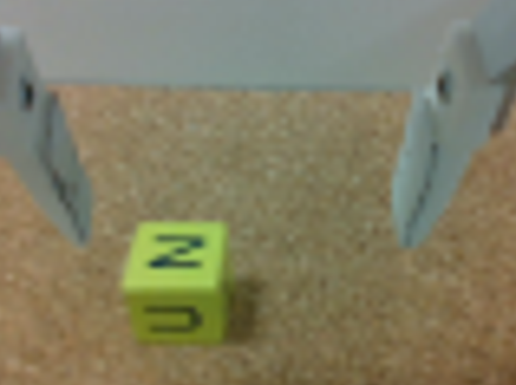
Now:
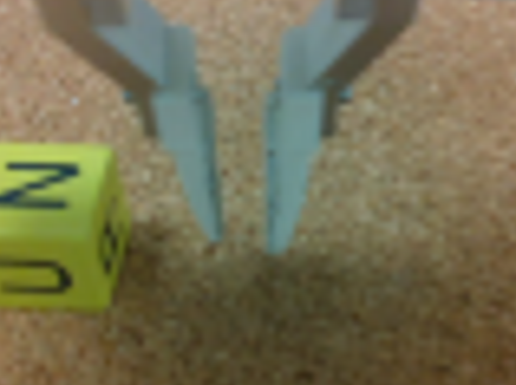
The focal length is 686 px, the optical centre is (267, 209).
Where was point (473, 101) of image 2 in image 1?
[490, 177]
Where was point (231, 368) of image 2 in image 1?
[316, 382]
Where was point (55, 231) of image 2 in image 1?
[191, 283]
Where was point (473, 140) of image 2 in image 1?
[491, 208]
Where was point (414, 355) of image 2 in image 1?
[452, 370]
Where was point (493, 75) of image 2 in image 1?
[505, 156]
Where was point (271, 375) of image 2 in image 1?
out of view
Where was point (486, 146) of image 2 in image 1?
[502, 213]
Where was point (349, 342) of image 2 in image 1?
[402, 362]
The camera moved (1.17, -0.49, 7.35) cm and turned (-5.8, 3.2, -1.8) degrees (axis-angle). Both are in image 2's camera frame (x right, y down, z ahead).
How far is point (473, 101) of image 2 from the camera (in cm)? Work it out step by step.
In image 1: (490, 177)
Lens distortion: small
Without the rotation = (490, 177) rotated by (5.8, -3.2, 1.8) degrees = (452, 114)
Disparity in x = 452 - 473 = -21 px
Pixels from centre = 452 - 267 = 185 px
Depth = (focal length * move right - pixels from centre * move ahead) / disparity = (686 * 1.17 - 185 * 7.35) / (-21) = (802.62 - 1359.75) / (-21) = -557.13 / (-21) = 26.5 cm
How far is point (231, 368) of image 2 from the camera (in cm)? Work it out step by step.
In image 1: (316, 382)
Lens distortion: small
Without the rotation = (316, 382) rotated by (5.8, -3.2, 1.8) degrees = (273, 310)
Disparity in y = 310 - 368 = -58 px
Pixels from centre = 310 - 209 = 101 px
Depth = (focal length * move down - pixels from centre * move ahead) / disparity = (686 * (-0.49) - 101 * 7.35) / (-58) = (-336.14 - 742.35) / (-58) = -1078.49 / (-58) = 18.6 cm
